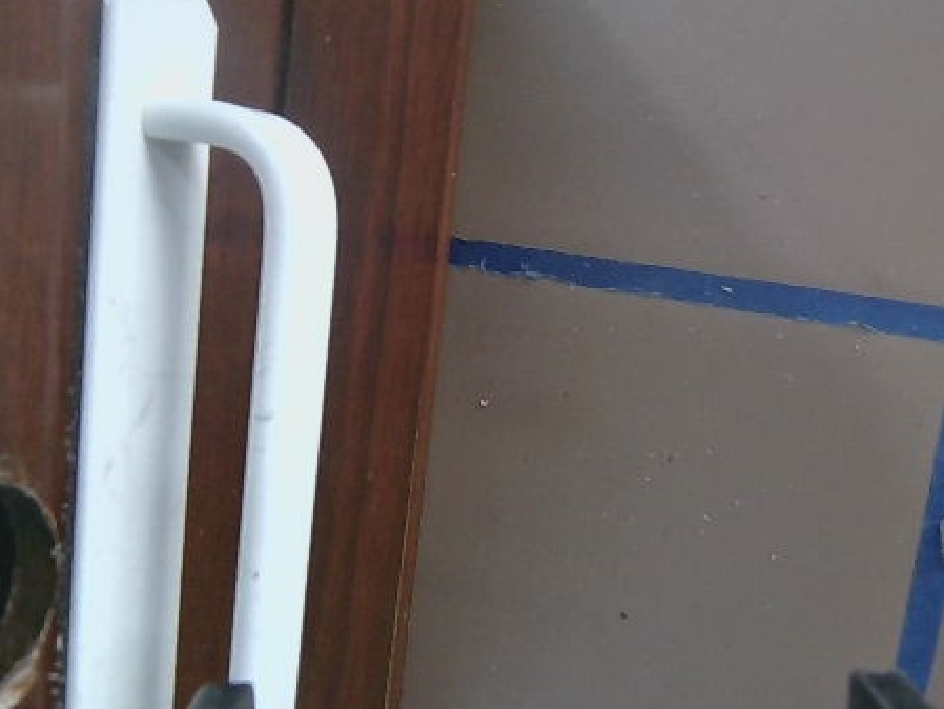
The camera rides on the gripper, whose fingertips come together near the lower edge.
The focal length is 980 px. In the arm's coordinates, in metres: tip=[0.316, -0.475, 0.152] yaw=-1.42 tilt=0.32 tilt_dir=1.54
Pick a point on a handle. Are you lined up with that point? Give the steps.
Handle: at (158, 120)
Where the gripper would land: (667, 506)
Offset right in the picture ≈ -0.058 m
Offset up in the picture ≈ 0.096 m
Picture right, in the arm's axes = (cos(yaw), sin(yaw)) = (cos(-1.42), sin(-1.42)) = (0.150, -0.989)
Picture up, in the arm's axes = (-sin(yaw), cos(yaw)) = (0.989, 0.150)
Move = offset right · picture right + offset up · picture up = -0.058 · (0.150, -0.989) + 0.096 · (0.989, 0.150) = (0.086, 0.072) m
Target = tip + move = (0.316, -0.475) + (0.086, 0.072) = (0.402, -0.403) m
Distance to move = √(0.086² + 0.072²) = 0.112 m
Lined up (within 0.02 m)? 0.112 ≥ 0.02, so no
